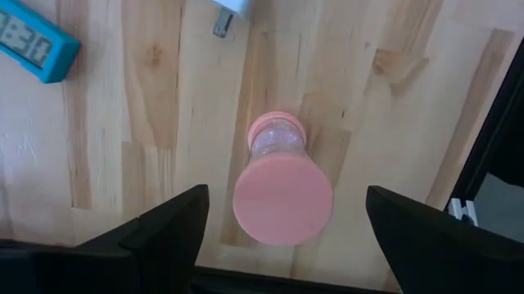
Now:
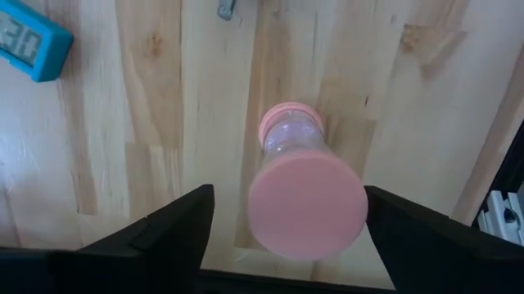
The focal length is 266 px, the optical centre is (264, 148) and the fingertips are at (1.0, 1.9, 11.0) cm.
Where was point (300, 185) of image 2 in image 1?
[275, 182]
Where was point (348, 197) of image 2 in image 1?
[317, 194]
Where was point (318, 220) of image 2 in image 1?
[289, 212]
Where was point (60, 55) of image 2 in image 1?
[67, 60]
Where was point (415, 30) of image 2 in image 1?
[385, 55]
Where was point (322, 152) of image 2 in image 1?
[300, 156]
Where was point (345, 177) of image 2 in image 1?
[317, 177]
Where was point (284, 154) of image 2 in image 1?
[267, 156]
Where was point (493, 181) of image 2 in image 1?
[453, 190]
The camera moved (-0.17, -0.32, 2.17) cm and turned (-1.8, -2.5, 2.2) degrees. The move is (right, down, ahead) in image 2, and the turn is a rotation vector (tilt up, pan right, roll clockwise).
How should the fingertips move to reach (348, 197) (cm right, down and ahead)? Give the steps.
In image 1: (317, 194)
Lens distortion: small
With the camera's turn undone = (317, 194) rotated by (1.8, 2.5, -2.2) degrees = (330, 184)
Parallax in x = 330 - 348 = -18 px
Pixels from centre = 330 - 264 = 66 px
Depth = (focal length * move right - pixels from centre * move ahead) / parallax = (266 * (-0.17) - 66 * 2.17) / (-18) = (-45.22 - 143.22) / (-18) = -188.44 / (-18) = 10.5 cm
Right of the camera = (x - centre x) * depth / focal length = (348 - 264) * 10.5 / 266 = 3.3 cm
Down from the camera = (y - centre y) * depth / focal length = (197 - 148) * 10.5 / 266 = 1.9 cm
Offset = (right, down, depth) - fingertips = (3.3, 1.9, 10.5) - (1.0, 1.9, 11.0) = (2.3, 0.0, -0.5) cm
Between the fingers? maybe
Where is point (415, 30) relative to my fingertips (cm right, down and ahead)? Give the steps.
In image 1: (385, 55)
Lens distortion: small
With the camera's turn undone = (385, 55) rotated by (1.8, 2.5, -2.2) degrees = (397, 38)
Parallax in x = 397 - 415 = -18 px
Pixels from centre = 397 - 264 = 133 px
Depth = (focal length * move right - pixels from centre * move ahead) / parallax = (266 * (-0.17) - 133 * 2.17) / (-18) = (-45.22 - 288.61) / (-18) = -333.83 / (-18) = 18.5 cm
Right of the camera ~ 10.6 cm
Down from the camera ~ -8.4 cm
Offset = (right, down, depth) - fingertips = (10.6, -8.4, 18.5) - (1.0, 1.9, 11.0) = (9.6, -10.3, 7.5) cm
Between the fingers? no
